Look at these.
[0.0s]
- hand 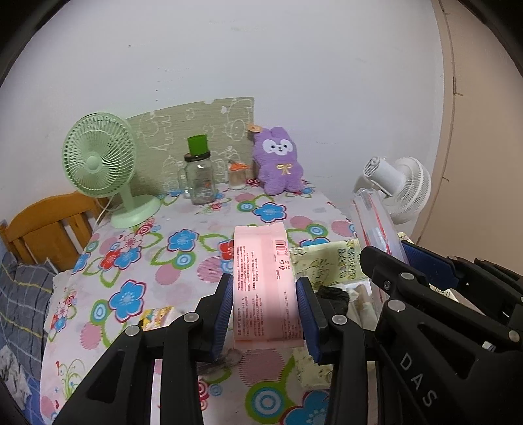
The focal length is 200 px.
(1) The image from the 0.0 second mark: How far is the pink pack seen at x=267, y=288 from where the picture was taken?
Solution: Roughly 117 millimeters.
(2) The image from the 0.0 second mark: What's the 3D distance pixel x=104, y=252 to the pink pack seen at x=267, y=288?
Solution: They're about 484 millimeters apart.
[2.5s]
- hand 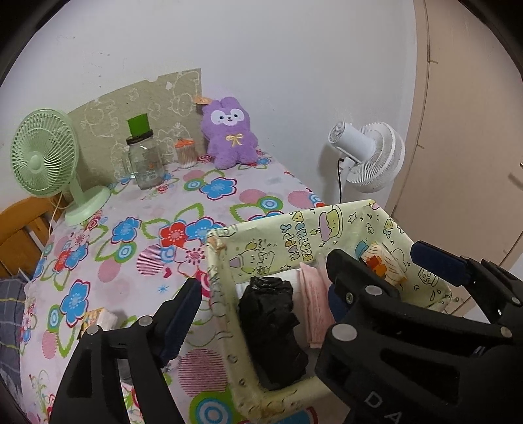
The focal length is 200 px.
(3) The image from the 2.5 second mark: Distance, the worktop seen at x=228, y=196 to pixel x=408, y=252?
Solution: Best guess: 337 millimeters.
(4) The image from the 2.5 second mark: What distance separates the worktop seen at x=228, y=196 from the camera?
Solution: Close to 405 millimeters.
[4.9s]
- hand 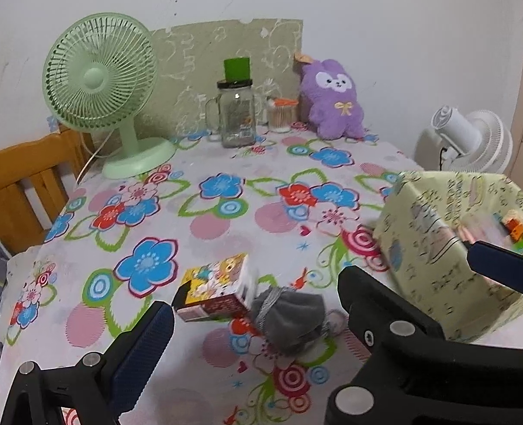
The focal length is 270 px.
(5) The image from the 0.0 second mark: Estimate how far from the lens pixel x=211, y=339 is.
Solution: Estimated at 67 millimeters.
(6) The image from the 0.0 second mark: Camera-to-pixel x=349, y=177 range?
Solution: 792 millimeters.
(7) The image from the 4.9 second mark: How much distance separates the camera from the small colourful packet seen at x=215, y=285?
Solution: 211 millimeters from the camera.
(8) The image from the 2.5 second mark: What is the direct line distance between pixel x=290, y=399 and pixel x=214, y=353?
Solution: My estimate is 131 millimeters.
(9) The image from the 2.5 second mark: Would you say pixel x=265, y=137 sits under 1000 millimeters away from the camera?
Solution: yep
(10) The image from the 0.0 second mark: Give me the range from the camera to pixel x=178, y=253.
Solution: Roughly 384 millimeters.
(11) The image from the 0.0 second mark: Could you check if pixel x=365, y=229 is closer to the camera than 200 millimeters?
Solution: yep
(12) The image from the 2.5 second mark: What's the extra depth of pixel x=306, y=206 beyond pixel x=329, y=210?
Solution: Close to 169 millimeters.
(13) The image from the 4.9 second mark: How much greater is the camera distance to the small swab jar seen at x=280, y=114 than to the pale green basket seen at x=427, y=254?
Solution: Approximately 404 millimeters.
